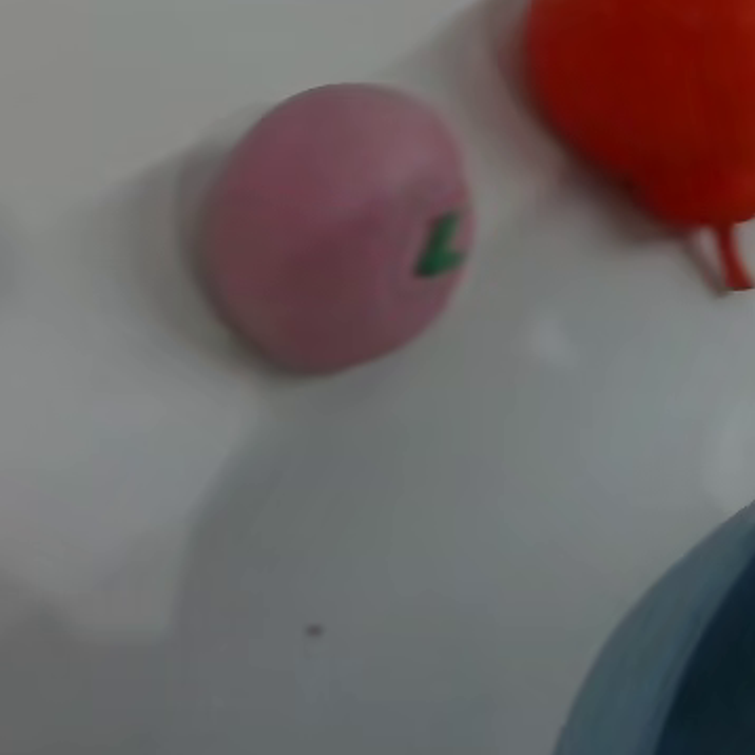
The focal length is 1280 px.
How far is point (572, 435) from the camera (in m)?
0.32
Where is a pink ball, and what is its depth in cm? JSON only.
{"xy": [334, 224], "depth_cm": 27.0}
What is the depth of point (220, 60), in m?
0.33
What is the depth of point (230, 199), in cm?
28.3
